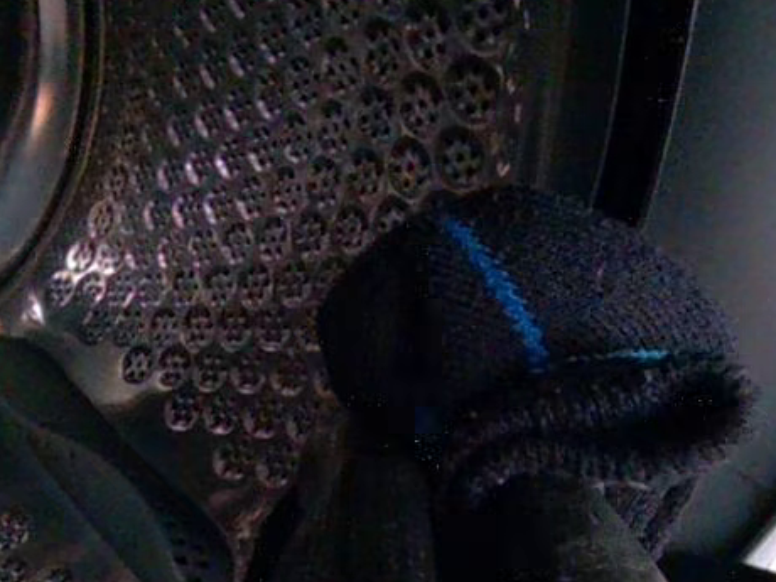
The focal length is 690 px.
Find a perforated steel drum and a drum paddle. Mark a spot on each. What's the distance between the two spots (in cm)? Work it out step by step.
Perforated steel drum: at (237, 228), depth ≈ 40.4 cm
Drum paddle: at (102, 481), depth ≈ 36.7 cm
Difference across the image ≈ 15.7 cm
Depth difference = 40.4 - 36.7 = 3.7 cm
Distance = √(difference across the image² + depth difference²) = √(15.7² + 3.7²) = 16.1 cm
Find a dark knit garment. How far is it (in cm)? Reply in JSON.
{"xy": [542, 329], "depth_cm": 7.3}
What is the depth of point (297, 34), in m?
0.353
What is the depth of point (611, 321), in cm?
7.3
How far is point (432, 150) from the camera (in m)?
0.326
